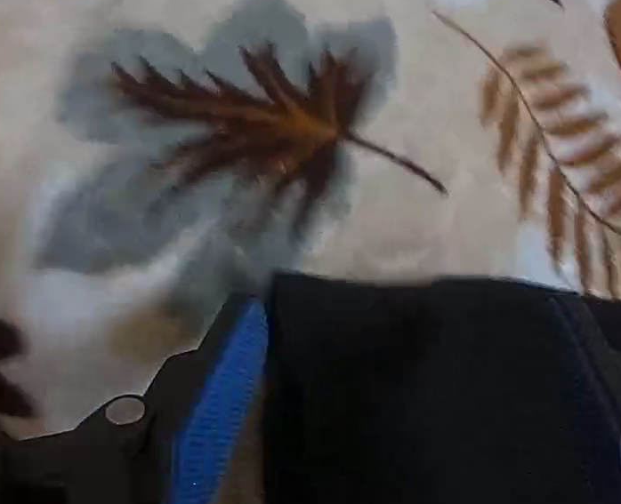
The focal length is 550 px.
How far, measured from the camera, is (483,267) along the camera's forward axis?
0.640ft

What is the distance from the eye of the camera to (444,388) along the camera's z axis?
0.528 ft

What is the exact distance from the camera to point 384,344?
0.168 metres

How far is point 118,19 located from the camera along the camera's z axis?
194 millimetres

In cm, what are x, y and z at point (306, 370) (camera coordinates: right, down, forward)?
(-0.2, 3.5, 16.1)

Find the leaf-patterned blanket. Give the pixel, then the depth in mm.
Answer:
[272,111], 201 mm

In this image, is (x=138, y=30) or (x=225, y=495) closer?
(x=225, y=495)

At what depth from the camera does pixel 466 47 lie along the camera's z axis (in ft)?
0.829

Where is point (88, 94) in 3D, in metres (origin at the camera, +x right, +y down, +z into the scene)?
(-0.080, -0.052, 0.177)

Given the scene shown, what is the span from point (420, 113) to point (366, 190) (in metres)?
0.050

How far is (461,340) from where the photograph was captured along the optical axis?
171 millimetres

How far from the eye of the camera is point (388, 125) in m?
0.213

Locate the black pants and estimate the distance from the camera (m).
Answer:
(449, 432), 0.154 m

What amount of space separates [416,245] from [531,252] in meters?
0.054

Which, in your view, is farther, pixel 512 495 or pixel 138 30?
pixel 138 30

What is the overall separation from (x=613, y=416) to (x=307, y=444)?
0.300 ft

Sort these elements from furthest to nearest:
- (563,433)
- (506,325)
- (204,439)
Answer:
(506,325), (563,433), (204,439)

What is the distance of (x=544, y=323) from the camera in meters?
0.177

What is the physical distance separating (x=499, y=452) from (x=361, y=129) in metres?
0.129
